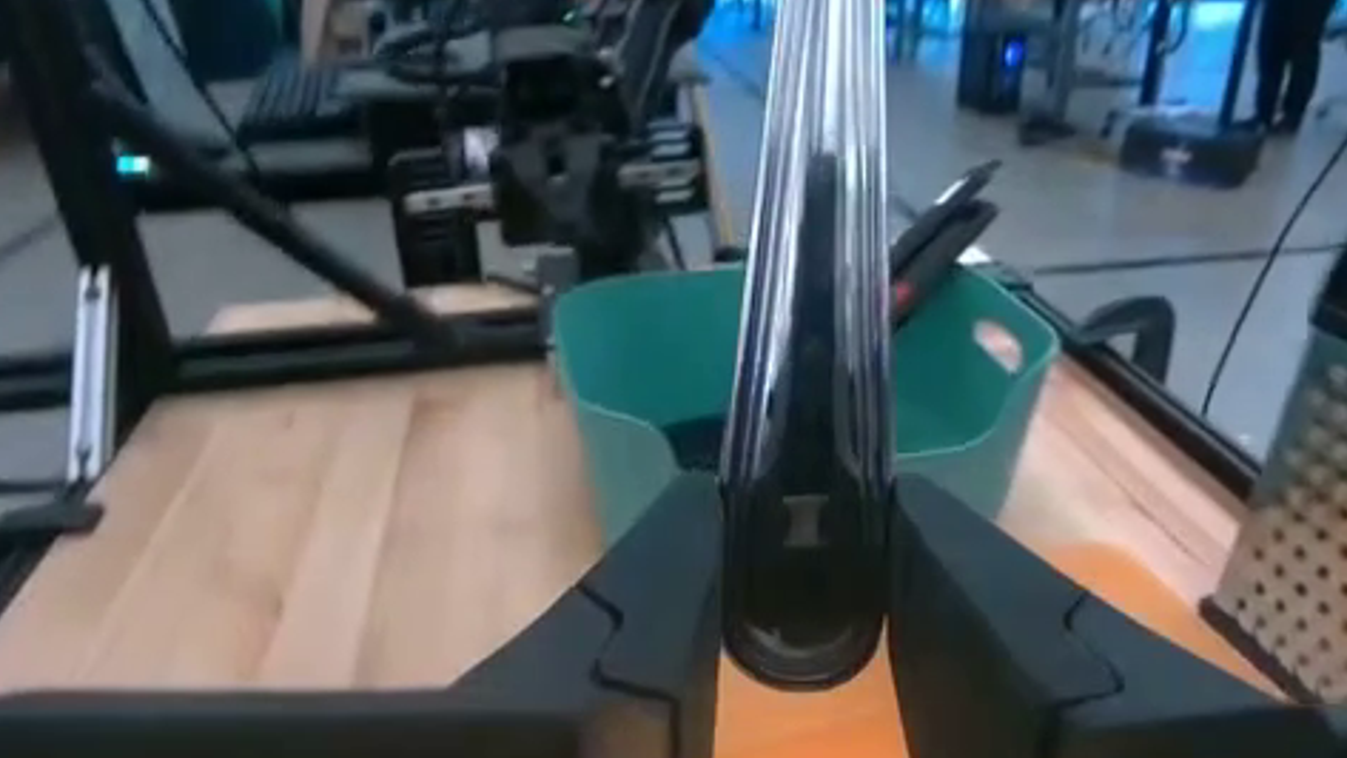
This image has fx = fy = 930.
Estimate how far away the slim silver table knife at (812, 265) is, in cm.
9.2
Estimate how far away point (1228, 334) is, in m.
2.703
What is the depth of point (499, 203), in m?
0.541
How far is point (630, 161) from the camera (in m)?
0.558
